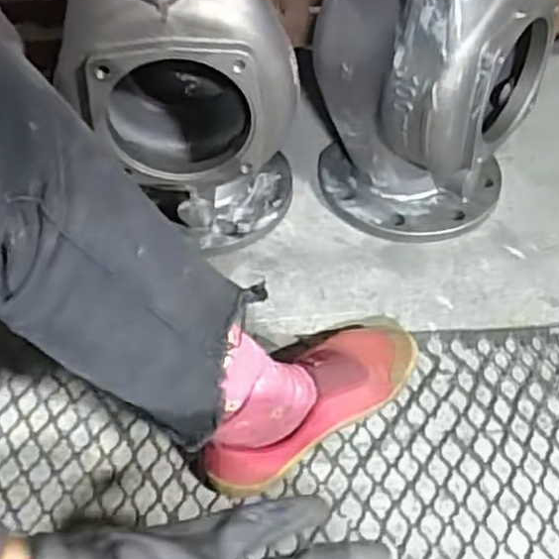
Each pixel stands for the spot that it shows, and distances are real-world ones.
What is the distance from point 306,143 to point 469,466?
457 millimetres

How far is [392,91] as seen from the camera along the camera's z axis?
652mm

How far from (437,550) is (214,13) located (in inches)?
18.73

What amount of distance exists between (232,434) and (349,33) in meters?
0.39

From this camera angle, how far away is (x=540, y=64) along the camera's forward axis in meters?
0.69

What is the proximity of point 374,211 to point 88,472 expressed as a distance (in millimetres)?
401

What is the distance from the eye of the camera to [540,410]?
0.65 m

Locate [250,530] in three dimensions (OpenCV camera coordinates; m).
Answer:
(-0.014, 0.120, 0.356)

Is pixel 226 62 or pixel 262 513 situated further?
pixel 226 62

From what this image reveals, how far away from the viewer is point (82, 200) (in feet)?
1.22

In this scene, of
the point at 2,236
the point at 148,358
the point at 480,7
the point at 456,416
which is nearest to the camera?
the point at 2,236

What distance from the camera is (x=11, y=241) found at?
359 mm

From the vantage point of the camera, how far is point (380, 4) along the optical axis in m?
0.65

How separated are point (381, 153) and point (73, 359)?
1.461 feet

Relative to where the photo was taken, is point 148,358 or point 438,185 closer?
point 148,358

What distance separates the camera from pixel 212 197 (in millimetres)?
801

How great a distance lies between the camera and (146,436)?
2.150 feet

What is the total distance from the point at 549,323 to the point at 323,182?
0.980ft

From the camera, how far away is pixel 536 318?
72.2cm

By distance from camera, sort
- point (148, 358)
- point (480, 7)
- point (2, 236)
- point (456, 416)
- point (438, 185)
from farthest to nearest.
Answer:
point (438, 185), point (456, 416), point (480, 7), point (148, 358), point (2, 236)

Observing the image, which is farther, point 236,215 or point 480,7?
point 236,215

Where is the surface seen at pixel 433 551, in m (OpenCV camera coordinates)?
(0.123, 0.215, 0.582)

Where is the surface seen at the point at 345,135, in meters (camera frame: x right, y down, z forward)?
(0.073, -0.159, 0.781)
